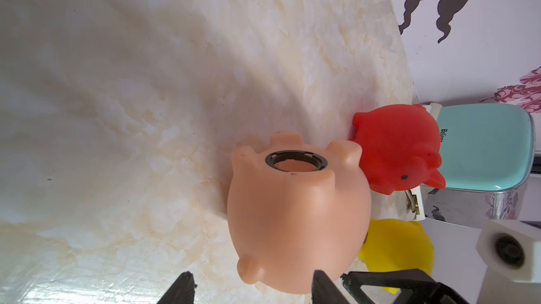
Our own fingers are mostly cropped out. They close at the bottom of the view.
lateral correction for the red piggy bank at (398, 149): right
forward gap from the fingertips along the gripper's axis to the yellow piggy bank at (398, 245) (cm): 19
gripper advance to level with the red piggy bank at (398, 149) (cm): 18
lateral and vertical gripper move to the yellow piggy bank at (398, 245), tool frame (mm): right by 244 and down by 178
